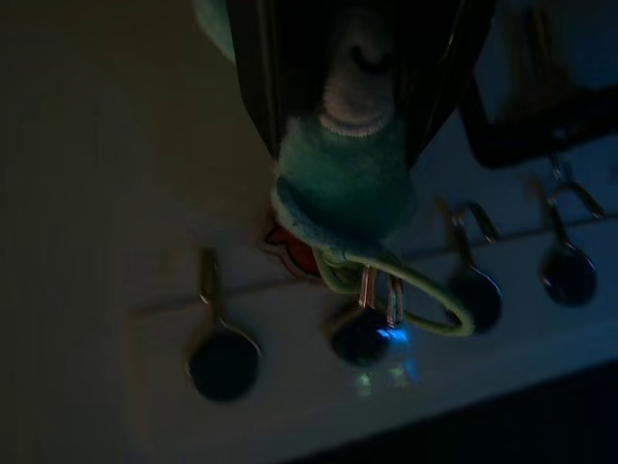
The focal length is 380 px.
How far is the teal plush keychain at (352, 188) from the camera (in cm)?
7.8
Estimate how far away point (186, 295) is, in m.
0.109
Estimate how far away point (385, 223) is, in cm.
8.1
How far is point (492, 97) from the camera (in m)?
0.136
